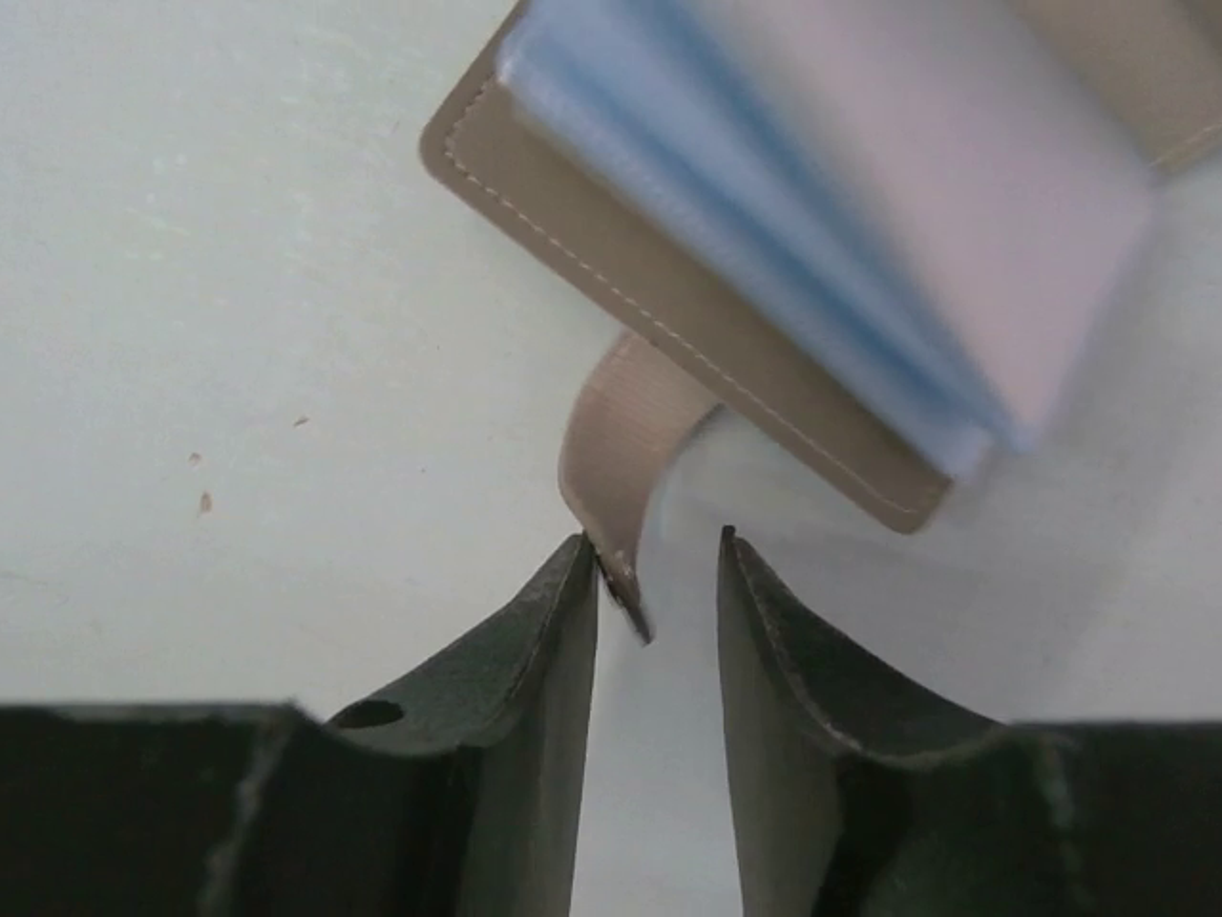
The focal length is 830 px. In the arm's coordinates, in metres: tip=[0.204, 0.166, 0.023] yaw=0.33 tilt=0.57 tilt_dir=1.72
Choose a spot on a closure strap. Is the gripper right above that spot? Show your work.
Closure strap: pixel (621, 432)
Going straight down, the gripper lands at: (646, 519)
Offset right in the picture ≈ -0.004 m
Offset up in the picture ≈ 0.018 m
Picture right, in the arm's axes = (cos(yaw), sin(yaw)) = (cos(0.33), sin(0.33)) = (0.946, 0.324)
Picture up, in the arm's axes = (-sin(yaw), cos(yaw)) = (-0.324, 0.946)
Move = offset right · picture right + offset up · picture up = -0.004 · (0.946, 0.324) + 0.018 · (-0.324, 0.946) = (-0.010, 0.016) m
New position = tip + move = (0.204, 0.166) + (-0.010, 0.016) = (0.194, 0.182) m
Length of the move = √((-0.010)² + 0.016²) = 0.019 m
Lined up (within 0.02 m)? 0.019 < 0.02, so yes
